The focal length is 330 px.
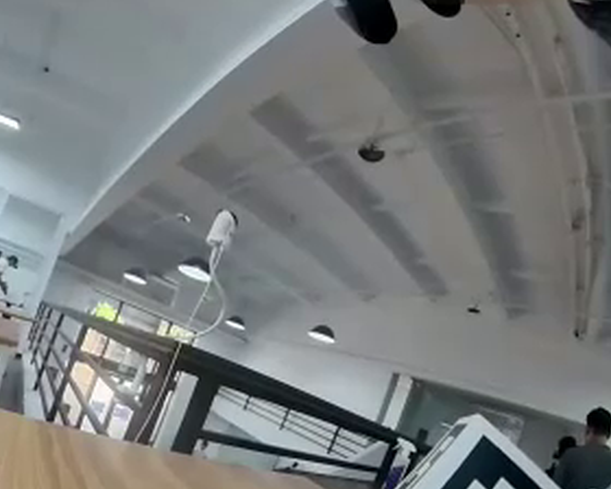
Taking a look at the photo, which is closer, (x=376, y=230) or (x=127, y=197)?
(x=127, y=197)

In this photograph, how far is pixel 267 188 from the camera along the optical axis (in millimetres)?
4777

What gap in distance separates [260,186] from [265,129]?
1.13 meters

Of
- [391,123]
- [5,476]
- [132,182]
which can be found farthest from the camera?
[391,123]

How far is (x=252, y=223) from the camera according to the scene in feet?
18.18

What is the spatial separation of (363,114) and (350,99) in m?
0.20

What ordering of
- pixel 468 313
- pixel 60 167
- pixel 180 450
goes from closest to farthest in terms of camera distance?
pixel 180 450 < pixel 60 167 < pixel 468 313

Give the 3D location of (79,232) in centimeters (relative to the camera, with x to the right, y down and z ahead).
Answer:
(-301.0, -35.3, 394.7)

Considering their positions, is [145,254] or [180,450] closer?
[180,450]

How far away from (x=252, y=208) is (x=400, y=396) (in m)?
4.04

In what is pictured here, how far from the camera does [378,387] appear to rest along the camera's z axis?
556.4 cm

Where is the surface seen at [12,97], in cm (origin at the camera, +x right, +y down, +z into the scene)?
(-365.9, -241.6, 348.2)

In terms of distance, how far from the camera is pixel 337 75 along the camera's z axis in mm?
3074

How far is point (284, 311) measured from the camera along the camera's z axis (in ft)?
22.57

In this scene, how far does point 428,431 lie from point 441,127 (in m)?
4.87

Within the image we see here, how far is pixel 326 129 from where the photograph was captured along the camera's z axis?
3.73m

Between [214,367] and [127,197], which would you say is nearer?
[214,367]

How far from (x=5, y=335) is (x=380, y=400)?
5.60m

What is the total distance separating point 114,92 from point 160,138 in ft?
7.69

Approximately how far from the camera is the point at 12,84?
3.28 metres

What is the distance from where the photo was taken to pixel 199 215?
5.80m

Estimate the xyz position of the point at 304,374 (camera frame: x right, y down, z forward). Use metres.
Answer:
(0.074, 2.381, 6.020)

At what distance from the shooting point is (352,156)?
394.0cm
